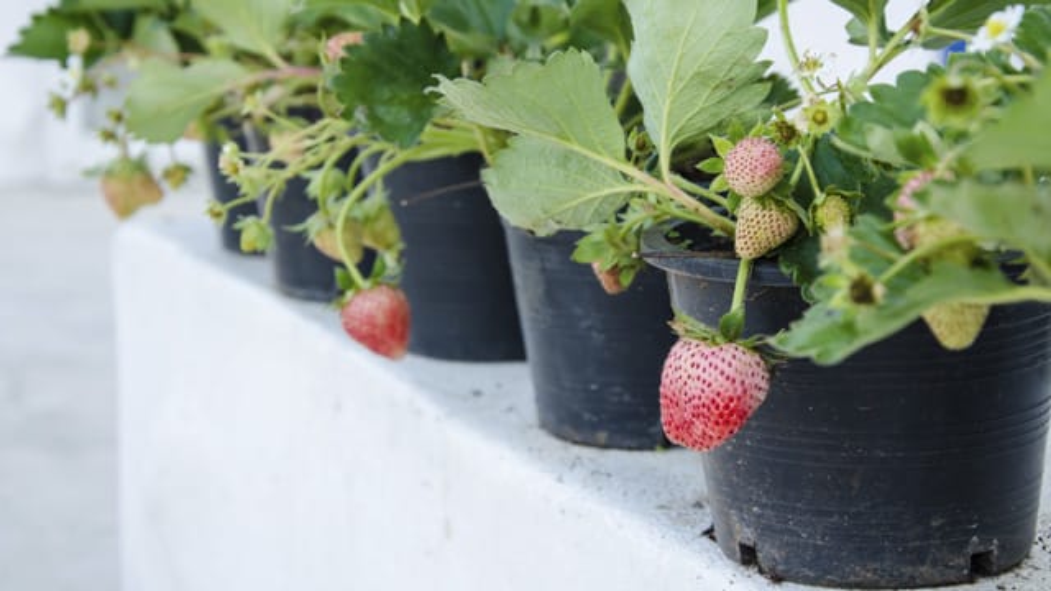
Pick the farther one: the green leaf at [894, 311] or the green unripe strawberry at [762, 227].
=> The green unripe strawberry.
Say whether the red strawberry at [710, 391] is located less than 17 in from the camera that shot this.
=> Nope.
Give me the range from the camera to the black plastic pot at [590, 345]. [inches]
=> 42.2 in.
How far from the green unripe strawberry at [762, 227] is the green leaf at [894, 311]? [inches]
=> 5.6 in.
